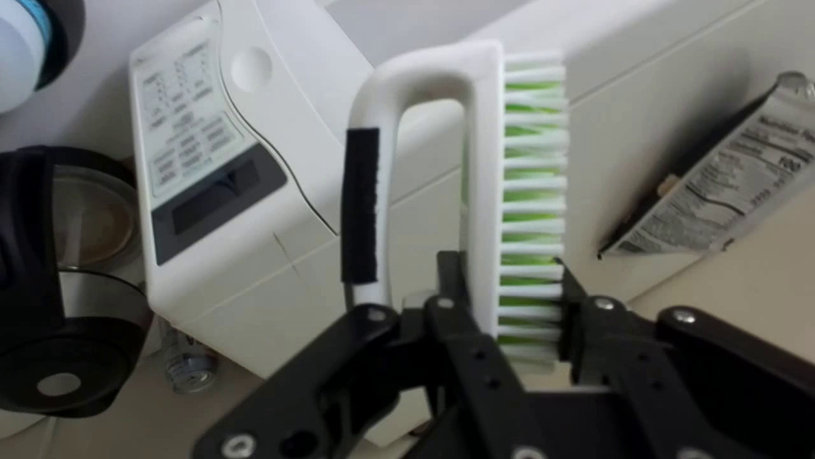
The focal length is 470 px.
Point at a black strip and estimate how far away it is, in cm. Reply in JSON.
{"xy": [358, 227], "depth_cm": 14.1}
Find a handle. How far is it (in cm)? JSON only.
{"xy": [446, 72], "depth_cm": 13.6}
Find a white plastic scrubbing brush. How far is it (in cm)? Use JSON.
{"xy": [505, 87], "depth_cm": 13.8}
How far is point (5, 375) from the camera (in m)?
0.341
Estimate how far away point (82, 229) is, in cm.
49.3
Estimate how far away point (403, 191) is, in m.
0.267
